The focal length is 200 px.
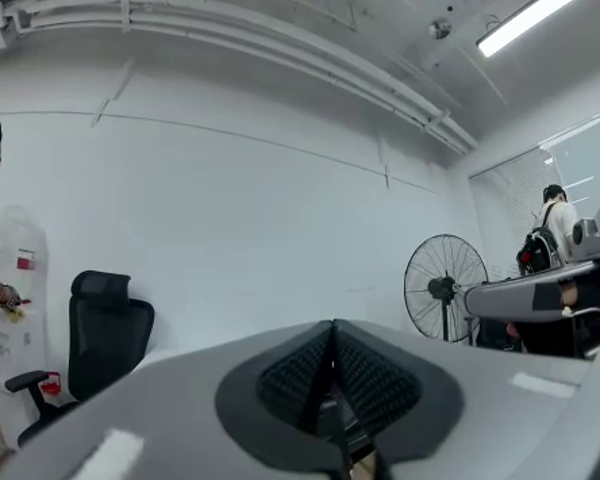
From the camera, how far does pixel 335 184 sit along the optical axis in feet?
5.621

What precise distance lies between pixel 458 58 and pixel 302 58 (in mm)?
2444

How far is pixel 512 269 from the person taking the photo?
1719mm

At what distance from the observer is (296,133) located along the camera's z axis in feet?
5.504

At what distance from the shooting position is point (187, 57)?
1.416 m

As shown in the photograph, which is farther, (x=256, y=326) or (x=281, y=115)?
(x=281, y=115)

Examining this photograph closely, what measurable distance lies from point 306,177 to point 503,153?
276.4 centimetres

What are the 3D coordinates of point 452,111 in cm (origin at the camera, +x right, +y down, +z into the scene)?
(253.3, -219.3, 246.3)

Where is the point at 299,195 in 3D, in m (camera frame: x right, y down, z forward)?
(-0.010, -0.345, 1.553)

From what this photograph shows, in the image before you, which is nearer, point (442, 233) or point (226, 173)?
point (226, 173)

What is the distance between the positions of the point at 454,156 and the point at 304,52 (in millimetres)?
2759

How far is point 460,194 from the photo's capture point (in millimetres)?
2425

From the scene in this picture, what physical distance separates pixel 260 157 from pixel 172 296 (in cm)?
111.9

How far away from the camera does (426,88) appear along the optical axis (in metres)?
2.173

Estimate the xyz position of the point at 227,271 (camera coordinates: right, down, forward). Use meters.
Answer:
(-0.450, 0.195, 1.262)

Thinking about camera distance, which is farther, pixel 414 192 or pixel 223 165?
pixel 414 192

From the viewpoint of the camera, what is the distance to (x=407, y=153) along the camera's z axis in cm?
229.1

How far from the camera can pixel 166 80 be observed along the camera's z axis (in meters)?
1.308

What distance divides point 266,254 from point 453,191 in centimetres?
293.9

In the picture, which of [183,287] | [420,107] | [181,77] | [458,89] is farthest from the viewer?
[458,89]

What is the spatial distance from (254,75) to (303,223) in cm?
158.0

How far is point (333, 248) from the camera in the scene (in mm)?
1570

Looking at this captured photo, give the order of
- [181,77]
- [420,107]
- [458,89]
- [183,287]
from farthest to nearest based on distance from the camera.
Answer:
[458,89] → [420,107] → [181,77] → [183,287]
